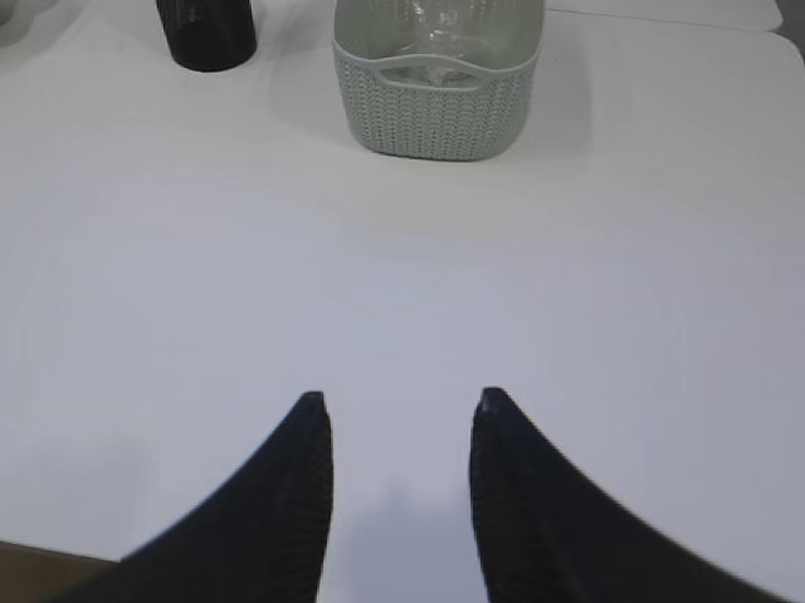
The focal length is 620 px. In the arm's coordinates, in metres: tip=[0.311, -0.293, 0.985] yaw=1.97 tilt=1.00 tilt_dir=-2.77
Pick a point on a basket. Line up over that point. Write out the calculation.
Basket: pixel (433, 121)
Going straight down, the gripper lands at: (375, 570)
Error right in the image ≈ 0.040 m
Error up in the image ≈ 0.298 m
Image right, in the arm's axes = (cos(yaw), sin(yaw)) = (cos(1.97), sin(1.97)) = (-0.389, 0.921)
Image up, in the arm's axes = (-sin(yaw), cos(yaw)) = (-0.921, -0.389)
Move = error right × image right + error up × image up = 0.040 × (-0.389, 0.921) + 0.298 × (-0.921, -0.389) = (-0.290, -0.079) m
Target = tip + move = (0.311, -0.293) + (-0.290, -0.079) = (0.021, -0.372) m
Distance to move = √((-0.290)² + (-0.079)²) = 0.301 m
Lined up already (within 0.02 m)? 0.301 ≥ 0.02, so no
